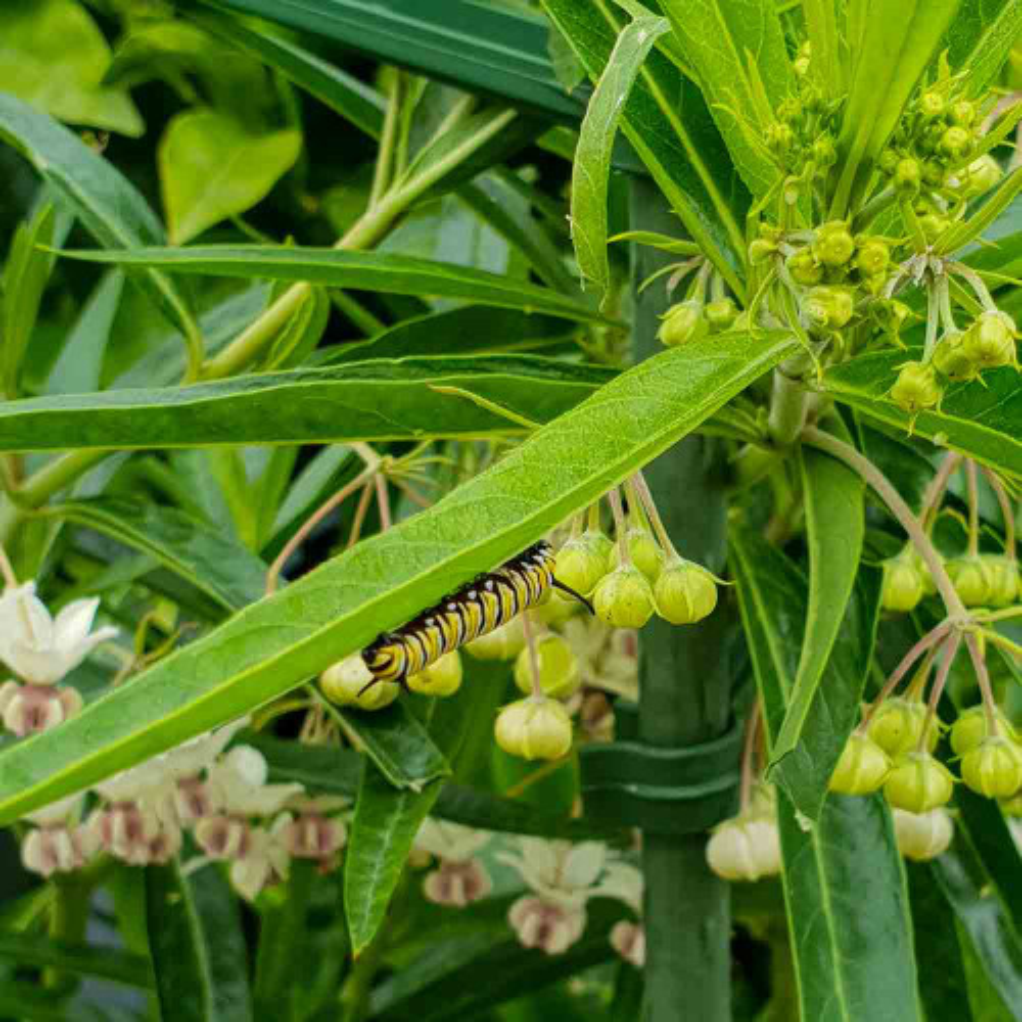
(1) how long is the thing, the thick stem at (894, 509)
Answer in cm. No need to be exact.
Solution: 3 cm
